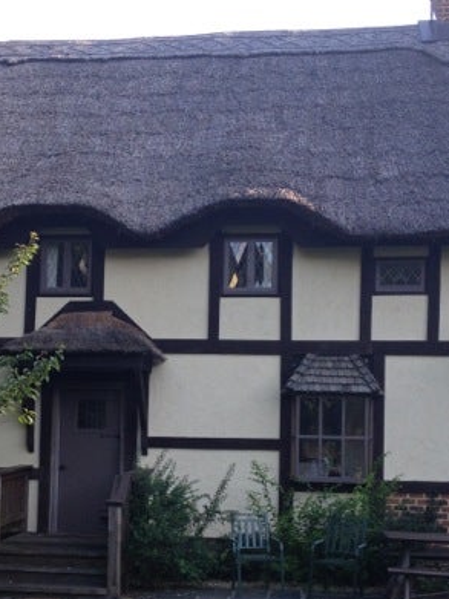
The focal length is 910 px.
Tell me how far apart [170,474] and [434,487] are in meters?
3.05

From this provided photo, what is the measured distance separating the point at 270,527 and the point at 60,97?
6.97m

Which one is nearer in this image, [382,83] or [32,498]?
[32,498]

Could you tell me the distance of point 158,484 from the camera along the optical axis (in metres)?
10.1

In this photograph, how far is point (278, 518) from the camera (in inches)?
412

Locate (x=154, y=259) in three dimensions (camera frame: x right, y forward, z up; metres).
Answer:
(-0.87, 11.27, 0.48)

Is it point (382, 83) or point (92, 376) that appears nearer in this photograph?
point (92, 376)

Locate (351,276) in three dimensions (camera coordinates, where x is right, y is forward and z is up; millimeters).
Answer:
(1510, 11113, 263)

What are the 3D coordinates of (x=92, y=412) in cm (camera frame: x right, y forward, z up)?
(-165, 1128, -141)

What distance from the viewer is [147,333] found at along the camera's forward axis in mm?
11147

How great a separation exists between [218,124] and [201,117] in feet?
1.11

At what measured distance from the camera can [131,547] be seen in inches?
382

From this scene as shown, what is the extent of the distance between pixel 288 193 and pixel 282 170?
740 mm

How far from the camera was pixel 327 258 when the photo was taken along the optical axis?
11.1 meters

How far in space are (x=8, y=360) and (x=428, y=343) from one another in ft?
16.3

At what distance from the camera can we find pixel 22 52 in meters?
15.0

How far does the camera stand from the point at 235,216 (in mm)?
11113

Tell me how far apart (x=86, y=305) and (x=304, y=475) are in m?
3.35

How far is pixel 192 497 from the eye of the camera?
10.6 meters

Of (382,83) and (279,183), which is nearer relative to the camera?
(279,183)

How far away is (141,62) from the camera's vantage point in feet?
46.8
